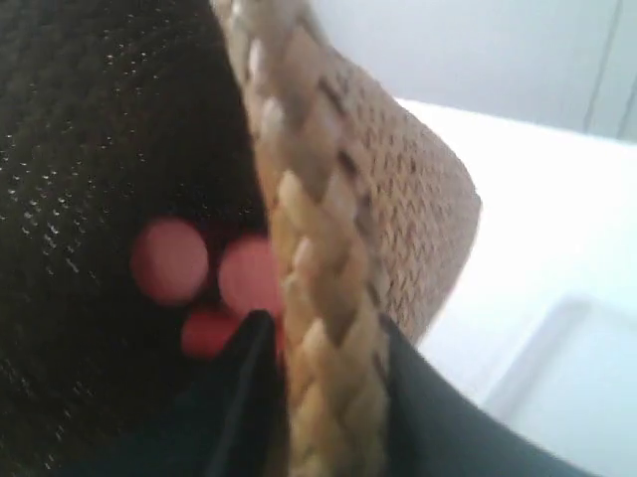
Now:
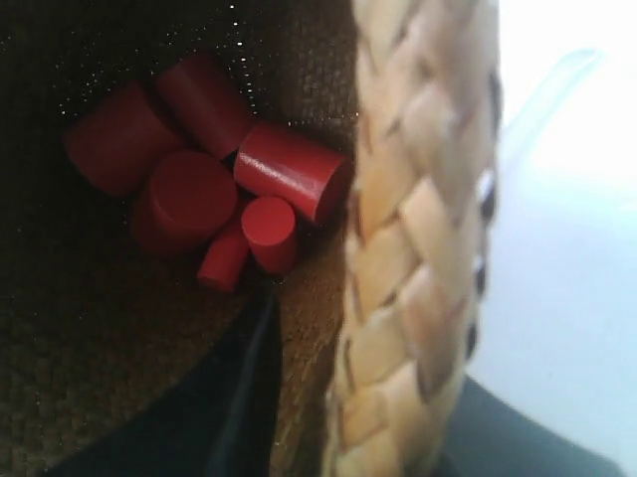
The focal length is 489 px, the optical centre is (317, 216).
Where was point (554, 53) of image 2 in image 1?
[558, 248]
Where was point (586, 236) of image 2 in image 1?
[612, 395]
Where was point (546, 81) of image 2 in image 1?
[555, 269]
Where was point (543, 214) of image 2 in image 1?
[571, 377]
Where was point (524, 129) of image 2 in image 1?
[542, 306]
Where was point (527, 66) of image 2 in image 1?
[537, 258]
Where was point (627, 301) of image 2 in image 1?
out of view
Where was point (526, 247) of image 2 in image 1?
[561, 407]
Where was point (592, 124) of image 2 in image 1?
[599, 302]
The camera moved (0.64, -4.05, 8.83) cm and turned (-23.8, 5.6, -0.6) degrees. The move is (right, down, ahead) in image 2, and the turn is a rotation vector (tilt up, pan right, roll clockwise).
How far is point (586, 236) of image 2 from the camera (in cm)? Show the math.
In image 1: (612, 395)
Lens distortion: small
Corrected for the turn = (612, 395) rotated by (23.8, -5.6, 0.6) degrees = (535, 183)
Parallax in y = 183 - 236 = -53 px
Pixels from centre = 183 - 216 = -33 px
Depth = (focal length * move down - pixels from centre * move ahead) / parallax = (489 * (-4.05) - (-33) * 8.83) / (-53) = (-1980.45 - (-291.39)) / (-53) = -1689.06 / (-53) = 31.9 cm
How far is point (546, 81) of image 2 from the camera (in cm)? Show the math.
In image 1: (555, 269)
Lens distortion: small
Corrected for the turn = (555, 269) rotated by (23.8, -5.6, 0.6) degrees = (507, 65)
Parallax in x = 507 - 546 = -39 px
Pixels from centre = 507 - 317 = 190 px
Depth = (focal length * move right - pixels from centre * move ahead) / parallax = (489 * 0.64 - 190 * 8.83) / (-39) = (312.96 - 1677.7) / (-39) = -1364.74 / (-39) = 35.0 cm
